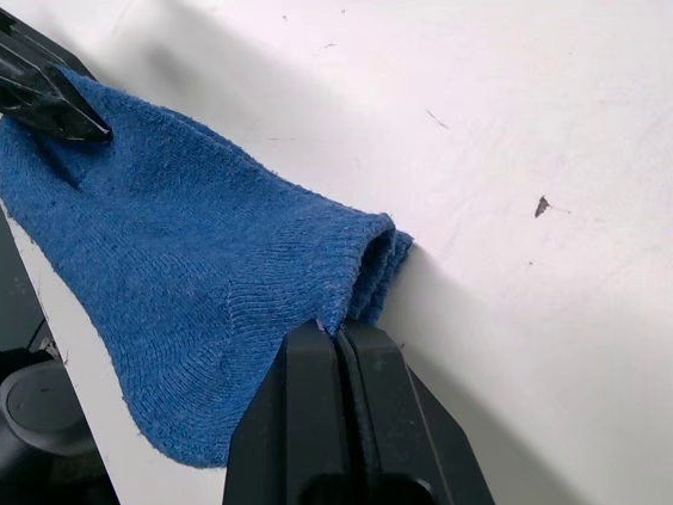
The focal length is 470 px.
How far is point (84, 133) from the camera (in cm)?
17.8
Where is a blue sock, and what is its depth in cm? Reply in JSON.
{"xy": [193, 256], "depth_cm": 13.6}
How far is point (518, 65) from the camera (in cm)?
15.5
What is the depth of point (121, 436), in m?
0.154
